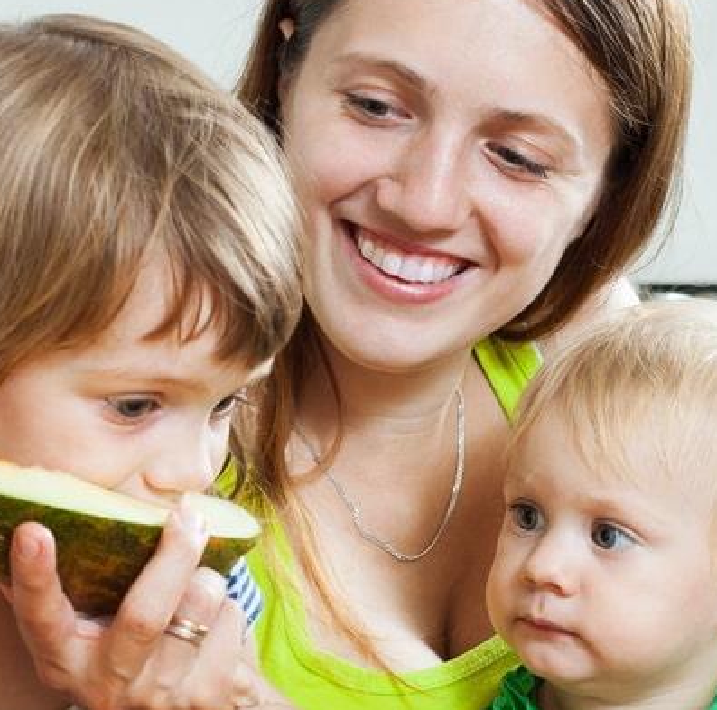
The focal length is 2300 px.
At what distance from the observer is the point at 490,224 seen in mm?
1581

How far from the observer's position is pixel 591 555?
141 centimetres

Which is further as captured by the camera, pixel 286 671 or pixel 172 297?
pixel 286 671

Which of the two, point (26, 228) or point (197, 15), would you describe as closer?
point (26, 228)

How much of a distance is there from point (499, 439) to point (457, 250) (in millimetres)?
244

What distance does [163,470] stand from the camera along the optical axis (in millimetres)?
1114

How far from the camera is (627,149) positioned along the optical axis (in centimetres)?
167

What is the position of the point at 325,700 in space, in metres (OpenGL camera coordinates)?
(-0.02, -0.23, -1.52)

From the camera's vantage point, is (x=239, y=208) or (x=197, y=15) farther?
(x=197, y=15)

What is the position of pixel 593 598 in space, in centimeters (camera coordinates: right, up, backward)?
(14, -15, -140)

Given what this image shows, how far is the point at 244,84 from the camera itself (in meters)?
1.71

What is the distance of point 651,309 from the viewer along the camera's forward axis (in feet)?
4.91

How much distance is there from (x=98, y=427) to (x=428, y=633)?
64 centimetres

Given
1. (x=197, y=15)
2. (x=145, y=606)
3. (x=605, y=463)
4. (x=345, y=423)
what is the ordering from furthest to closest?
(x=197, y=15), (x=345, y=423), (x=605, y=463), (x=145, y=606)

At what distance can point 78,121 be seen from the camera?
3.73ft

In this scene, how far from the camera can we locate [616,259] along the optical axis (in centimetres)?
174

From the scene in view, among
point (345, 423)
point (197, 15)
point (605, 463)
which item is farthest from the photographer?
point (197, 15)

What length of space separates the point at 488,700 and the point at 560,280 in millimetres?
376

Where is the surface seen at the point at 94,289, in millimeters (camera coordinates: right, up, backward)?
(-126, 31, -1101)

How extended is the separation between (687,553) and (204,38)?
1.96 metres

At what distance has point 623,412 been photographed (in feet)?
4.62

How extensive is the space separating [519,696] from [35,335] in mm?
515

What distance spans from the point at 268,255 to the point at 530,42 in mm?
476
